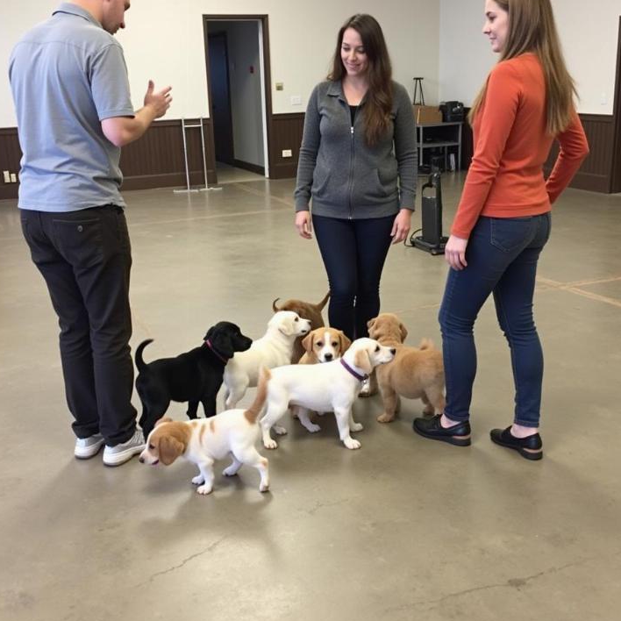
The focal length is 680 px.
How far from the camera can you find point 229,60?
11284mm

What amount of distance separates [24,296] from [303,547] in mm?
3325

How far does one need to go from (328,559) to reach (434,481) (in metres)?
0.54

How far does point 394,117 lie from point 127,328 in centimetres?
132

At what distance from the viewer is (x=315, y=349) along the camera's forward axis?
256 centimetres

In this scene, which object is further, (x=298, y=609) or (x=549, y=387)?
(x=549, y=387)

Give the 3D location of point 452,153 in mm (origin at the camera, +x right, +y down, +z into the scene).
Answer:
(2237, -2486, 10649)

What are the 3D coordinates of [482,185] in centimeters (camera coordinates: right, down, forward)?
(52, -38, 202)

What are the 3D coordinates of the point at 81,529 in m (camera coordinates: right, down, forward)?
(-0.71, 0.68, 2.09)

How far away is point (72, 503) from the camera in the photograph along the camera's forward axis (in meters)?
2.23

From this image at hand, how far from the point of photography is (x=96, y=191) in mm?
2135

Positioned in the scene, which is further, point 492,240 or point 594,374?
point 594,374

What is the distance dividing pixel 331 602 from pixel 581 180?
791cm

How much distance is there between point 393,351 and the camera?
2.47 meters

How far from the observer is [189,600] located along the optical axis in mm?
1768

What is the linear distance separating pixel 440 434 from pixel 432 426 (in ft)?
0.15

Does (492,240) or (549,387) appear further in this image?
(549,387)

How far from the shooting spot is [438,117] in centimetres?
1016

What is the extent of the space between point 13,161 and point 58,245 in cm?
742

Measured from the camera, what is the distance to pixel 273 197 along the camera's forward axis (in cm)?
855

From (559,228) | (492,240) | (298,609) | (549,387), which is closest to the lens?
(298,609)

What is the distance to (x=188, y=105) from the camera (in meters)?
9.37

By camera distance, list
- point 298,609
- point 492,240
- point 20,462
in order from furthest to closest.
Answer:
point 20,462 → point 492,240 → point 298,609
